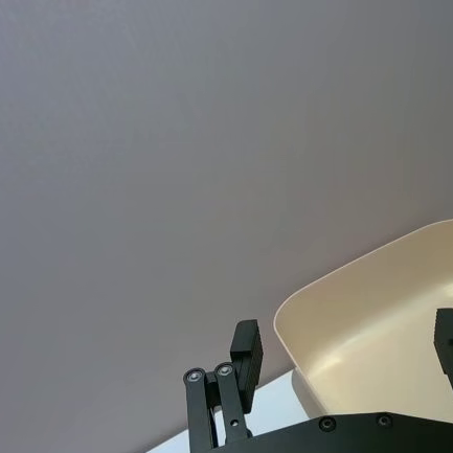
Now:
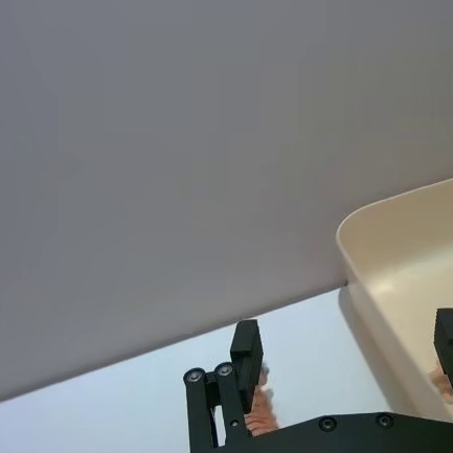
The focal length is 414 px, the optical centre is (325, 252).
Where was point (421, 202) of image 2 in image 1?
[349, 276]
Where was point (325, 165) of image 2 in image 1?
[255, 261]
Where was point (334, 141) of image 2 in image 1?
[258, 240]
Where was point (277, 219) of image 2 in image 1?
[221, 317]
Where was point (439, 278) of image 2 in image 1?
[381, 342]
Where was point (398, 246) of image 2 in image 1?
[338, 319]
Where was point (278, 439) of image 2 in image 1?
on the gripper
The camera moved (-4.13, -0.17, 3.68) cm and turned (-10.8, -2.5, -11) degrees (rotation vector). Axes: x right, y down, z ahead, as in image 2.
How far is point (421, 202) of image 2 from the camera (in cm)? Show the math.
Same point in image 1: (349, 276)
Lens distortion: small
Corrected for the turn = (349, 276) rotated by (10.8, 2.5, 11) degrees = (370, 204)
Disparity in x = 370 - 421 = -51 px
Pixels from centre = 370 - 325 = 45 px
Depth = (focal length * move right - pixels from centre * move ahead) / disparity = (414 * (-4.13) - 45 * 3.68) / (-51) = (-1709.82 - 165.6) / (-51) = -1875.42 / (-51) = 36.8 cm
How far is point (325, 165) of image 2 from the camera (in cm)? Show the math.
Same point in image 1: (255, 261)
Lens distortion: small
Corrected for the turn = (255, 261) rotated by (10.8, 2.5, 11) degrees = (279, 171)
Disparity in x = 279 - 325 = -46 px
Pixels from centre = 279 - 325 = -46 px
Depth = (focal length * move right - pixels from centre * move ahead) / disparity = (414 * (-4.13) - (-46) * 3.68) / (-46) = (-1709.82 - (-169.28)) / (-46) = -1540.54 / (-46) = 33.5 cm
